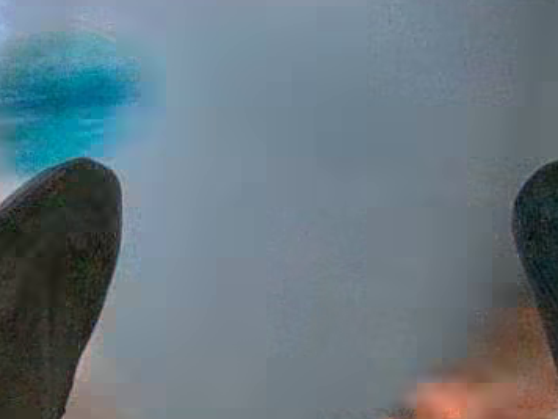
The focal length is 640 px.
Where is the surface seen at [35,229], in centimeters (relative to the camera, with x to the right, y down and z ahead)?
(-2.9, 0.2, 7.6)

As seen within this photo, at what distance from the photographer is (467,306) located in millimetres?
843

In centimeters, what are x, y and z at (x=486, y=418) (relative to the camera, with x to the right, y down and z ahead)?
(26.5, 26.6, 82.7)

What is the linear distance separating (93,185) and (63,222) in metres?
0.01

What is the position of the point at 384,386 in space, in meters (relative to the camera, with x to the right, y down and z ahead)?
(0.143, 0.239, 0.871)

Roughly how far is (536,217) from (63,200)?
6.8 centimetres

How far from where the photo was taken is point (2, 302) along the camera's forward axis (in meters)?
0.07

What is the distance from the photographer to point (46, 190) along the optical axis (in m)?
0.09

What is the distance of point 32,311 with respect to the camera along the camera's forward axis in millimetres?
69

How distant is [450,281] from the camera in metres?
0.81

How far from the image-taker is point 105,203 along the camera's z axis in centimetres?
9.4

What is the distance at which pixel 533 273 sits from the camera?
0.319 ft

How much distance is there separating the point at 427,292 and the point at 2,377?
777mm

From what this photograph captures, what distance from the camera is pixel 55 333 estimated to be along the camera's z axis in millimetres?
74

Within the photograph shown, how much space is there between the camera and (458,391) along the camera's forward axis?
809 millimetres

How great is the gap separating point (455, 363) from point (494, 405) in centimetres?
6.8

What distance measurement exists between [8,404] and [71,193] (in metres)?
0.03
